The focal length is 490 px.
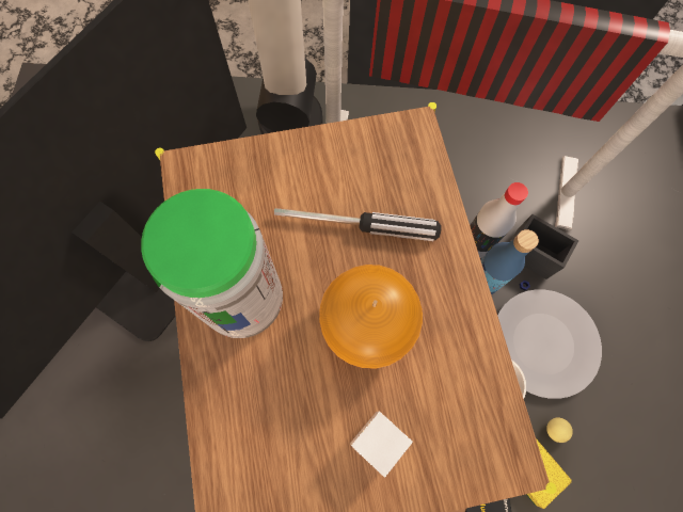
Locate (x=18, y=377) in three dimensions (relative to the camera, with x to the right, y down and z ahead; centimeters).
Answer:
(-47.9, 18.0, 72.3)

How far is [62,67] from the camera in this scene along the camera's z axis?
1.646ft

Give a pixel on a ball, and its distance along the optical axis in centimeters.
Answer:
[559,430], 80.6 centimeters

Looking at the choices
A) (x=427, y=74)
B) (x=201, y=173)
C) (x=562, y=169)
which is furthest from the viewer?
(x=562, y=169)

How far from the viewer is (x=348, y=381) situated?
39.3cm

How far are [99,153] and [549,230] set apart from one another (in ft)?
2.44

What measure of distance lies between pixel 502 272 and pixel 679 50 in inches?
14.50

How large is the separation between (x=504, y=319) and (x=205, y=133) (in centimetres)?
61.5

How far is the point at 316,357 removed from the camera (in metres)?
0.40

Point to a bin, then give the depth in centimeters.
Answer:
[549,244], 93.0 centimeters

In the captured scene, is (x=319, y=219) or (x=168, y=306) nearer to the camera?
(x=319, y=219)

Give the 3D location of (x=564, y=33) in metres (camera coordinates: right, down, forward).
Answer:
(0.279, -0.279, 0.612)

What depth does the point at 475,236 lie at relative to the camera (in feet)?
2.84

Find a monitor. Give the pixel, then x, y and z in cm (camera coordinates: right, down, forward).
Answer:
[96,165], at (-31.3, -11.5, 62.3)

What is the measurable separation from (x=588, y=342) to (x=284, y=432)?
699mm

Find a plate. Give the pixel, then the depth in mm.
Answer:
[551,342], 886 mm

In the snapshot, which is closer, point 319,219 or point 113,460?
point 319,219

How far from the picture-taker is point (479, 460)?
1.232 ft

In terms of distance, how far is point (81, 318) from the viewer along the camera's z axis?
2.567ft

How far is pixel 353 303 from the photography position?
341 millimetres

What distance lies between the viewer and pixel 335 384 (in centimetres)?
39.2
